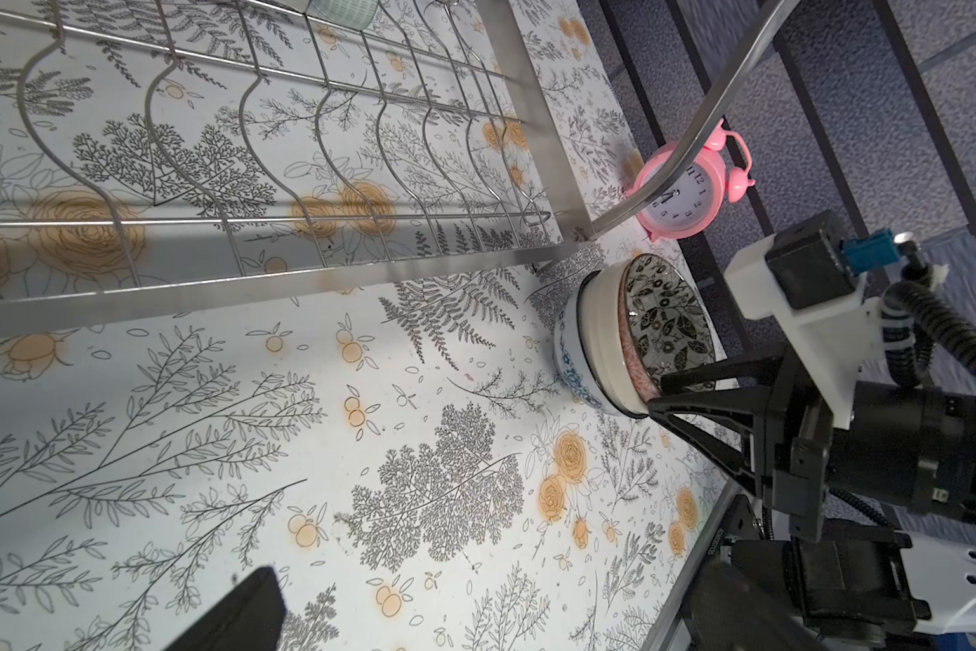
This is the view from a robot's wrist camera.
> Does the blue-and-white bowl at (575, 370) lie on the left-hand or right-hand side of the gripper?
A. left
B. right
B
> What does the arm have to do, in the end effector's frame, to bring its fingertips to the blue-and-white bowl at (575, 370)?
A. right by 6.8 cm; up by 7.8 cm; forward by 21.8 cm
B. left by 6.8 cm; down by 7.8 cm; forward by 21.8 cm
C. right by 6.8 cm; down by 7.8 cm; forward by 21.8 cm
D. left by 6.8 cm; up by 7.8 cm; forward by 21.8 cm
C
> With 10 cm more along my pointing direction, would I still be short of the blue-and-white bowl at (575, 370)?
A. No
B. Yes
B
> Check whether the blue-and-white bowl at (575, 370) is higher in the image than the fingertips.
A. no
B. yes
B
